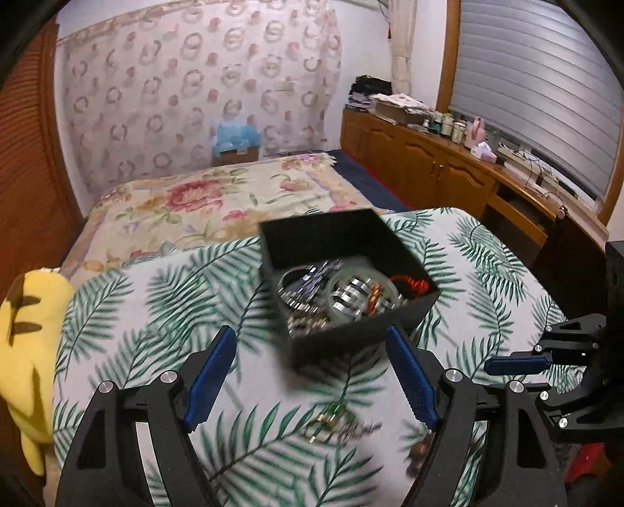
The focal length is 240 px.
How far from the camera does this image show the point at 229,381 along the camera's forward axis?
0.169m

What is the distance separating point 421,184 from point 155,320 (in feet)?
5.276

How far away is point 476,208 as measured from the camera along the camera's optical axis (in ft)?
3.555

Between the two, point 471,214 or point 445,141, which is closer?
point 471,214

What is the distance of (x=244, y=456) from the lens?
4.99 inches

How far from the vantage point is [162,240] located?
0.709 meters

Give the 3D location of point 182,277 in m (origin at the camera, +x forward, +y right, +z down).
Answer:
(0.242, -0.145, 0.013)

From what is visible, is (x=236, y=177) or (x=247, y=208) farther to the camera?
(x=236, y=177)

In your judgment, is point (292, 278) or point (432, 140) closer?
point (292, 278)

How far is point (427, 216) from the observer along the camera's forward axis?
0.365 m

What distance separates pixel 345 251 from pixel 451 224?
0.745 feet

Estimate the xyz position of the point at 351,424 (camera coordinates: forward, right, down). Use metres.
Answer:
(0.151, 0.030, 0.120)

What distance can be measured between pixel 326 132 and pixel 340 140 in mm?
179

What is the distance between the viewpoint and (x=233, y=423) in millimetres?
145

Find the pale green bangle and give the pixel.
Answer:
[363,296]

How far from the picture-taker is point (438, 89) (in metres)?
1.319

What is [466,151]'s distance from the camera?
1147 millimetres

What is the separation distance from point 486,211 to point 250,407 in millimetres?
1424
